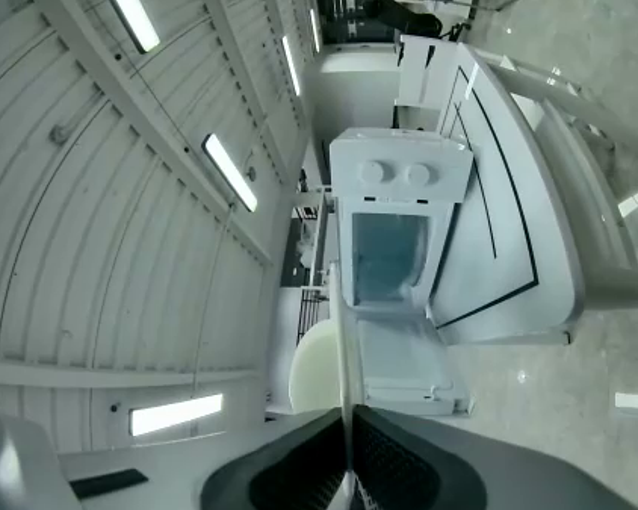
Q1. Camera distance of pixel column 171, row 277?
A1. It's 2.162m away.

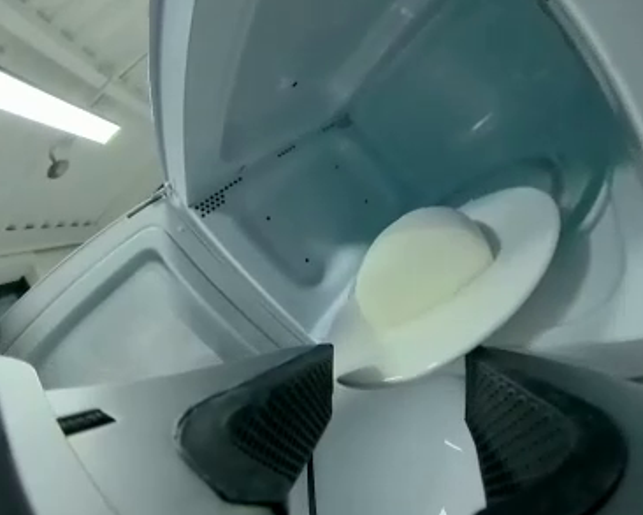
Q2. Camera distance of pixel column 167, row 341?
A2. It's 0.231m away.

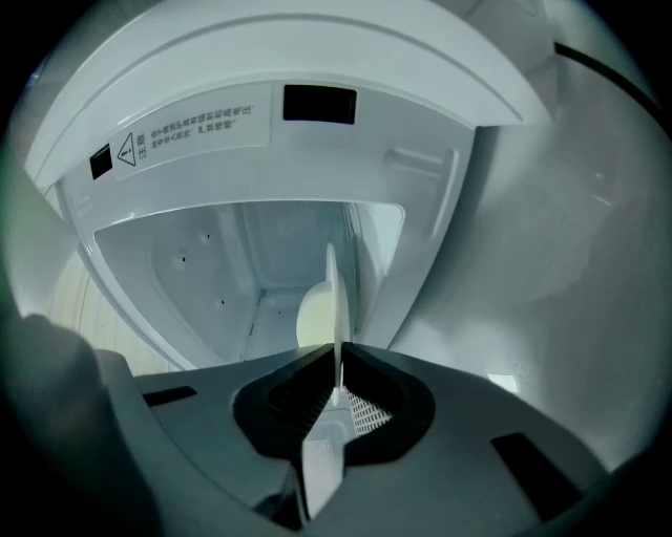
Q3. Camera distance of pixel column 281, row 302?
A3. It's 0.362m away.

